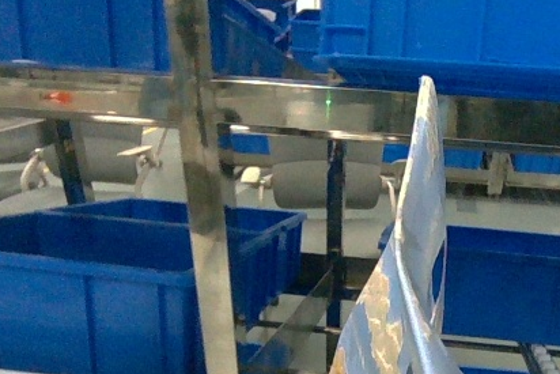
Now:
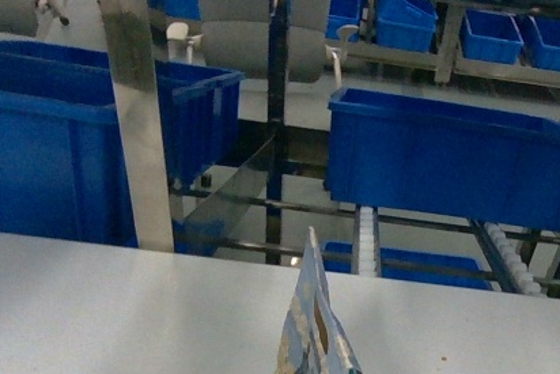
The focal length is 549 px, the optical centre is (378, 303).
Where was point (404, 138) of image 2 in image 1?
[449, 270]
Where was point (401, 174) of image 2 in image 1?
[448, 303]
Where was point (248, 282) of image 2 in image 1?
out of view
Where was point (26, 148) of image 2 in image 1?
[124, 309]
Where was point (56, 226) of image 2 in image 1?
[143, 371]
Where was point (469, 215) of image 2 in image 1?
[516, 337]
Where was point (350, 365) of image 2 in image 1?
out of view
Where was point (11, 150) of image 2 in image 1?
[112, 310]
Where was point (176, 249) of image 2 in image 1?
out of view
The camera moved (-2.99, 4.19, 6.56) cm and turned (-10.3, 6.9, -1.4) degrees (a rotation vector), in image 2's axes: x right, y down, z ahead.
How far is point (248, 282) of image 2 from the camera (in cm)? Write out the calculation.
In image 1: out of view, so can't triangulate
Depth ~ 53.9 cm
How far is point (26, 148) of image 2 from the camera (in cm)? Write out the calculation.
In image 1: (124, 309)
Lens distortion: small
Corrected for the turn = (124, 309) rotated by (10.3, -6.9, 1.4) degrees = (35, 199)
Parallax in y = 199 - 148 = 51 px
Pixels from centre = 199 - 303 = -104 px
Depth = (focal length * move down - pixels from centre * move ahead) / parallax = (549 * 4.19 - (-104) * 6.56) / 51 = (2300.31 - (-682.24)) / 51 = 2982.55 / 51 = 58.5 cm
